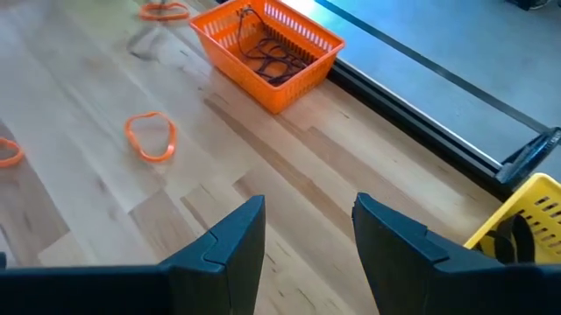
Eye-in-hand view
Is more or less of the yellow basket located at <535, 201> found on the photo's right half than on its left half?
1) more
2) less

1

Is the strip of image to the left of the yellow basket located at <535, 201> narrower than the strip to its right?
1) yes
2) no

2

